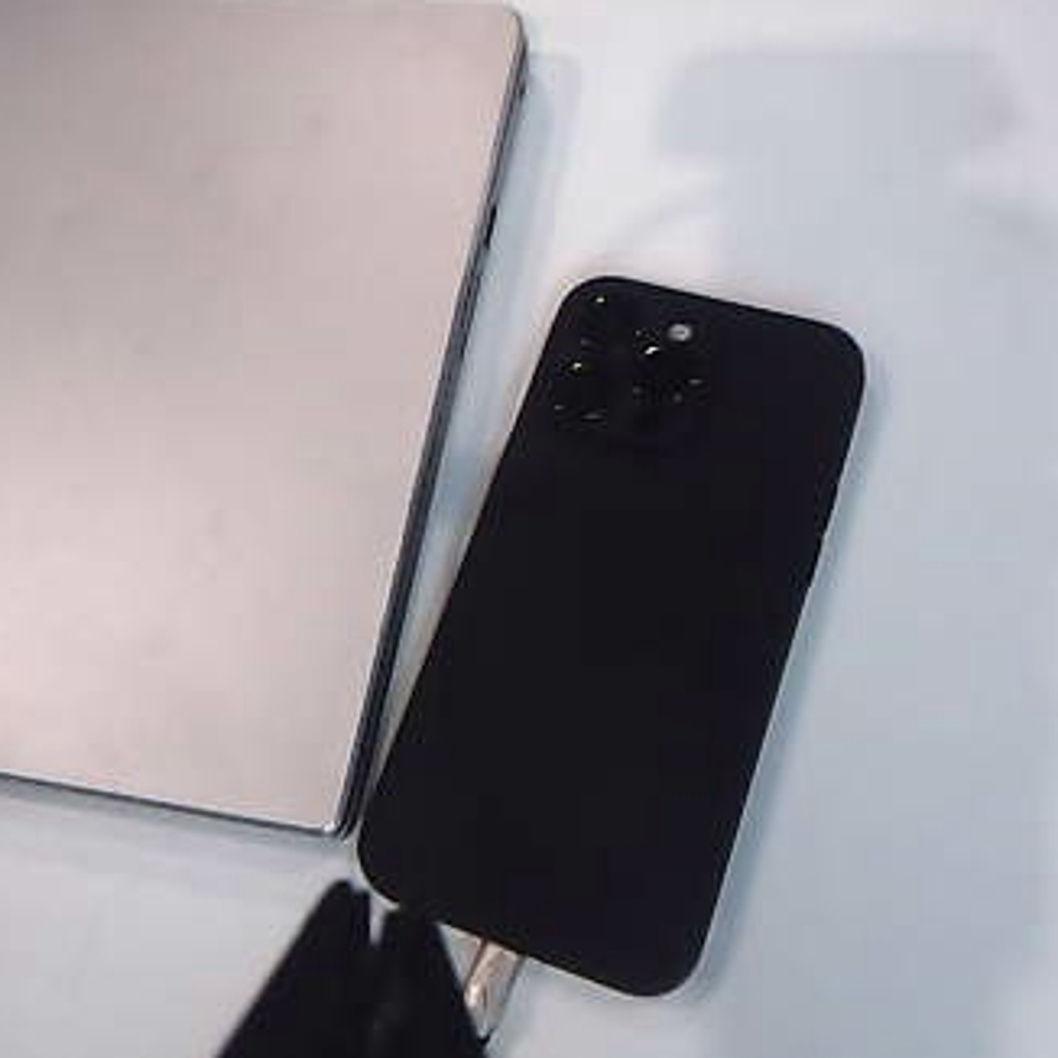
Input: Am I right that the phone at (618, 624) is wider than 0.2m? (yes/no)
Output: no
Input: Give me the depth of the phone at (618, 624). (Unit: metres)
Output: 0.339
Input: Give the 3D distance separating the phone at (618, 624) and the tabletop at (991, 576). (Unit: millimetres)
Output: 88
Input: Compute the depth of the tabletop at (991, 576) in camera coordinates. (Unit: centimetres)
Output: 34.3
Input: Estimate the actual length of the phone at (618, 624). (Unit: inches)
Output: 6.4
